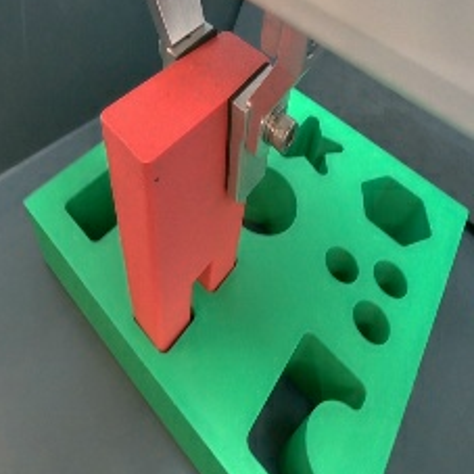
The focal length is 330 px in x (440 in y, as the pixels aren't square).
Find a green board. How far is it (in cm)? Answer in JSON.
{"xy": [299, 368], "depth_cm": 20.3}
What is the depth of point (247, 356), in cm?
17.2
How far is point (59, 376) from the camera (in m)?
0.20
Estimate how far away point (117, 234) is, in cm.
20.2
